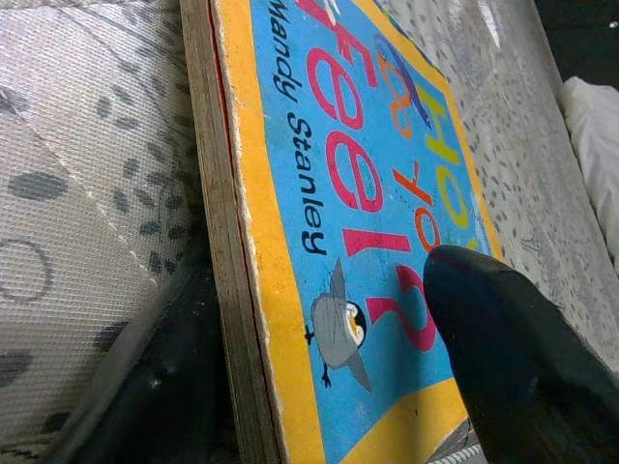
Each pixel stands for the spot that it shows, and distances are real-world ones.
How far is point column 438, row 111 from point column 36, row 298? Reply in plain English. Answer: ~18.9 centimetres
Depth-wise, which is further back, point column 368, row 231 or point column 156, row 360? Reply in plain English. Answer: Point column 368, row 231 sits farther back.
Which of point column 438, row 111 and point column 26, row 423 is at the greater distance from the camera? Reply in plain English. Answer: Point column 438, row 111 lies farther out.
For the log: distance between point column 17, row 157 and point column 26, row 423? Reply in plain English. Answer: That's roughly 4.7 centimetres.
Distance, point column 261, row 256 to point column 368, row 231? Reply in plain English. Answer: Close to 4.5 centimetres.
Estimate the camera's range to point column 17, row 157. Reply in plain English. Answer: Its depth is about 7.3 centimetres.
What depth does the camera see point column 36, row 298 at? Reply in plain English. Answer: Maybe 7.0 centimetres.
